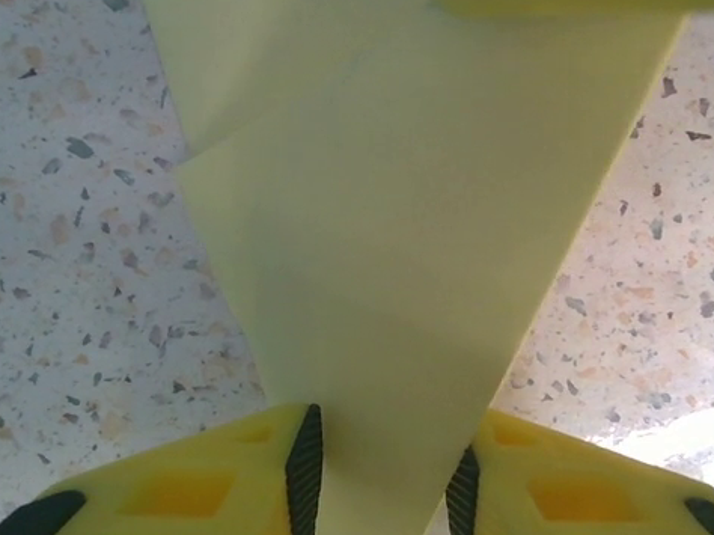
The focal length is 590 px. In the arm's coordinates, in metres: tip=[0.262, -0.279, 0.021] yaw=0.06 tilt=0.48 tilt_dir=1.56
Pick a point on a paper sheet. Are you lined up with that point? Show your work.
Paper sheet: pixel (390, 219)
Spot straight below the gripper: (381, 418)
Gap right in the image ≈ 0.001 m
Gap up in the image ≈ 0.034 m
Image right, in the arm's axes = (cos(yaw), sin(yaw)) = (cos(0.06), sin(0.06)) = (0.998, 0.060)
Image up, in the arm's axes = (-sin(yaw), cos(yaw)) = (-0.060, 0.998)
Move = gap right · image right + gap up · image up = 0.001 · (0.998, 0.060) + 0.034 · (-0.060, 0.998) = (-0.001, 0.034) m
Target = tip + move = (0.262, -0.279) + (-0.001, 0.034) = (0.261, -0.245) m
Distance to move = √((-0.001)² + 0.034²) = 0.034 m
Lined up (within 0.02 m)? 0.034 ≥ 0.02, so no
